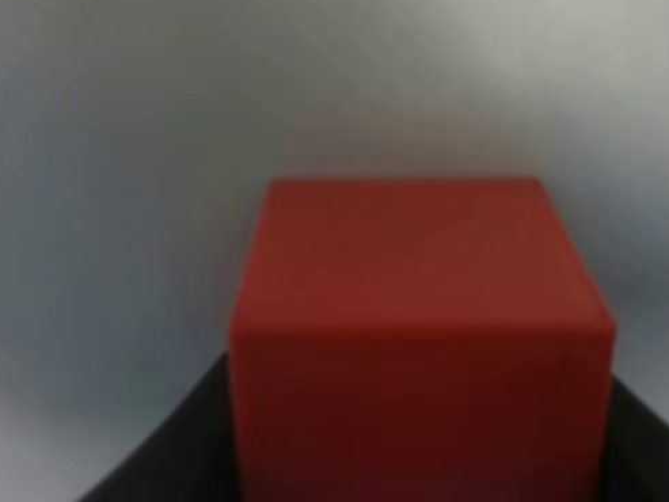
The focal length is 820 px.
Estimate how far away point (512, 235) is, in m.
0.105
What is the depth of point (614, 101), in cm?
11.9
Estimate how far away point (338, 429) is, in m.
0.088
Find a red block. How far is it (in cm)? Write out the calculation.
Pixel: (422, 329)
Opposite edges: (230, 341), (612, 341)
Span in pixels = 612 - 230 = 382 px
Real span: about 4.0 cm
Depth = focal length * real span / span in pixels = 820 * 4.0 / 382 = 8.6 cm
